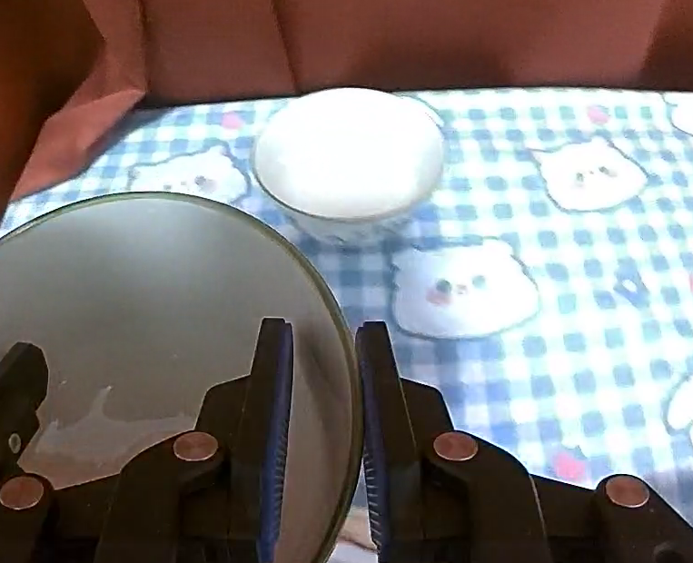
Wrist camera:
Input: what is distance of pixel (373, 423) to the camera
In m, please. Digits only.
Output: 0.091
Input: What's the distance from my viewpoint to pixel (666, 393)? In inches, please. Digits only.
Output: 12.6
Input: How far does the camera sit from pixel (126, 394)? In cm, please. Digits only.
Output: 14.4
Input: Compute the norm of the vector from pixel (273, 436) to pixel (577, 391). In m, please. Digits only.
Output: 0.291
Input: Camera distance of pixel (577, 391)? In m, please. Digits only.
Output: 0.327
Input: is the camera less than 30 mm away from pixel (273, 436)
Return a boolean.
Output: False
